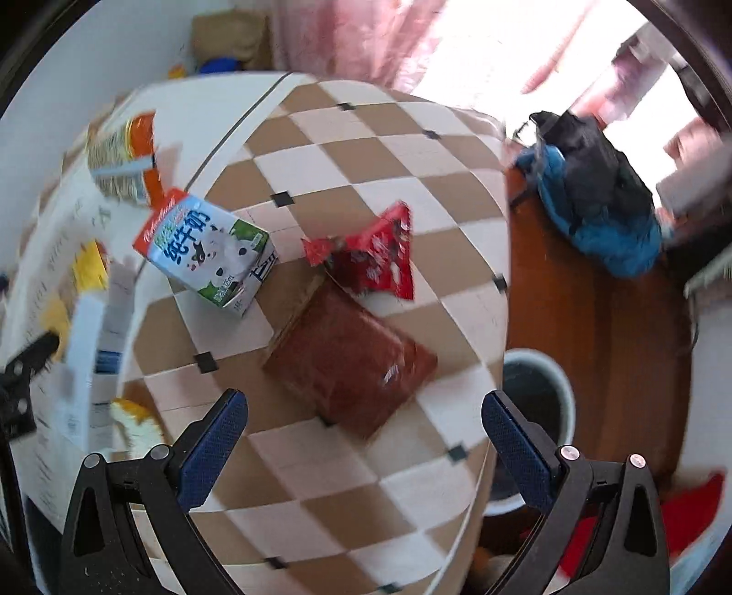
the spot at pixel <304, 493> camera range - 5.7in
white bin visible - YES
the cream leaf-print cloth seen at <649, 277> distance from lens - not in this picture
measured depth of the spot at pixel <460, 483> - 6.1in
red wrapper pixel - <375, 256>
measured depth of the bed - can't see any bed
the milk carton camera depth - 5.4in
